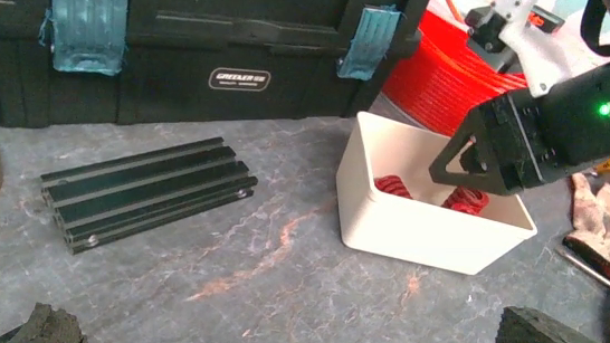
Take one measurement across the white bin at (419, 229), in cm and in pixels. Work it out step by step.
Physical span ≈ 17.1 cm
Edge pixels: (336, 173), (535, 233)
Span in pixels = √((535 - 336)² + (233 - 173)²) = 208 px
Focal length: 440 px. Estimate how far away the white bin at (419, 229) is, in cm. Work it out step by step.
Depth = focal length · physical span / span in pixels = 440 · 17.1 / 208 = 36.2 cm
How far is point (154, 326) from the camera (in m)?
0.270
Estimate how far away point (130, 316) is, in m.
0.269
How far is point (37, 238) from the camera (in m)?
0.283
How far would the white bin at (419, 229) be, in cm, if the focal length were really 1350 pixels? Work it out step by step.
Depth = focal length · physical span / span in pixels = 1350 · 17.1 / 208 = 111.0 cm
